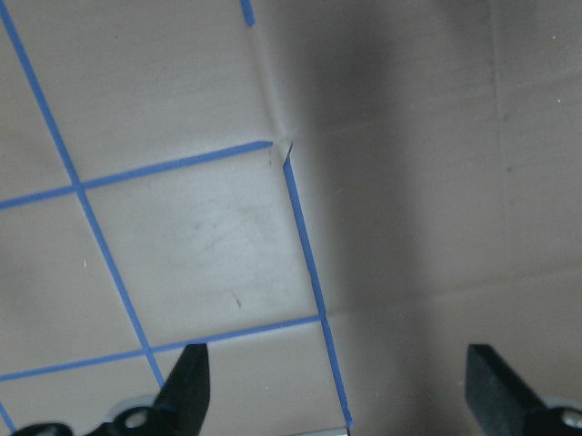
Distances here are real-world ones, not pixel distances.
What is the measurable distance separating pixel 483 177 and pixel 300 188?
0.210m

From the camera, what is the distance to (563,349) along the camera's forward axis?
0.567 m

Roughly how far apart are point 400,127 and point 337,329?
0.268 meters

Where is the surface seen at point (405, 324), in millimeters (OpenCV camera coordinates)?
(146, 138, 553)

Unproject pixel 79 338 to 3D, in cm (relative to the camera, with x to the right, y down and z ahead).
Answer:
(-28.2, 15.7, 55.6)

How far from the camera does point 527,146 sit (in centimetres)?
47.3

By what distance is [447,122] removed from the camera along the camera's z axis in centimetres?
46.4

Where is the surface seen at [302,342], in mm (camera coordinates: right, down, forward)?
(12, 164, 561)

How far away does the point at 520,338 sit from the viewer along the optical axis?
561 mm

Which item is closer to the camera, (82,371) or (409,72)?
(409,72)

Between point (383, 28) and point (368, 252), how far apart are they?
252 mm

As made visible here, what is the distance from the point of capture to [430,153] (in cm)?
47.6

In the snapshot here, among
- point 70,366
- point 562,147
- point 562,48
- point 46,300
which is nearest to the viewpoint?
point 562,48

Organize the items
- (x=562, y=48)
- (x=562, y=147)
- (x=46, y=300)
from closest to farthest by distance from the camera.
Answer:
1. (x=562, y=48)
2. (x=562, y=147)
3. (x=46, y=300)

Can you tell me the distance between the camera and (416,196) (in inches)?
19.41

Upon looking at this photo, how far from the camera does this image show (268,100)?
45.5 centimetres

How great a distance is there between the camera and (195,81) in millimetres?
448

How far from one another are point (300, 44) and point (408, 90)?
0.409 ft

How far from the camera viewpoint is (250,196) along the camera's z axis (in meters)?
0.492

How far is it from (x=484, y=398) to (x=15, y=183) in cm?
52.7

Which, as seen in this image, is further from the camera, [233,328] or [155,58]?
[233,328]

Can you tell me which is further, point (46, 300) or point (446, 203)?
point (46, 300)

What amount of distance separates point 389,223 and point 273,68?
22.2 cm
